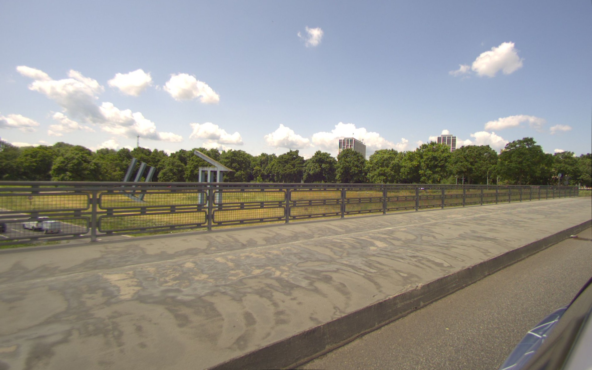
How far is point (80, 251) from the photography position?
101ft

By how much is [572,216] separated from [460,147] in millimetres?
66956

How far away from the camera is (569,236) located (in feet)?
28.1

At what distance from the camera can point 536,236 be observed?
7331mm

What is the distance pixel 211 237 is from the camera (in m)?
36.3

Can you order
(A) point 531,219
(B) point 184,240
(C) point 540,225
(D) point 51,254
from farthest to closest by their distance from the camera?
1. (B) point 184,240
2. (D) point 51,254
3. (A) point 531,219
4. (C) point 540,225

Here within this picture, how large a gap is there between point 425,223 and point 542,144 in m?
65.6

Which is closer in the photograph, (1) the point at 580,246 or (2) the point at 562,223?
(1) the point at 580,246

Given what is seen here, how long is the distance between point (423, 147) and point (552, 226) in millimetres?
76098

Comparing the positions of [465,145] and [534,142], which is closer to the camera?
[534,142]

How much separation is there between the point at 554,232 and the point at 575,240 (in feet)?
1.95

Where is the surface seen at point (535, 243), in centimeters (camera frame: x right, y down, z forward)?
(535, 130, 672)

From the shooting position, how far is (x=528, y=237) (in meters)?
7.23

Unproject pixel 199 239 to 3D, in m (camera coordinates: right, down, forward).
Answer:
(-11.25, 6.71, 37.01)

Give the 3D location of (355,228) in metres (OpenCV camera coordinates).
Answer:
(1.63, 1.14, 7.77)

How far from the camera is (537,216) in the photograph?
1165 centimetres

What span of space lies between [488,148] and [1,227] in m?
78.4

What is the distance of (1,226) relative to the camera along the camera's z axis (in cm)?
471

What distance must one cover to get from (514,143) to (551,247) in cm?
6394

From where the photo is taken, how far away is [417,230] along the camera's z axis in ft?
25.2

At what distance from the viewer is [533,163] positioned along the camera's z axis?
183 ft

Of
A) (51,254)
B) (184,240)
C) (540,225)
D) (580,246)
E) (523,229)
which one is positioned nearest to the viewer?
(580,246)

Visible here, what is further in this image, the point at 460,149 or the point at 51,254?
the point at 460,149
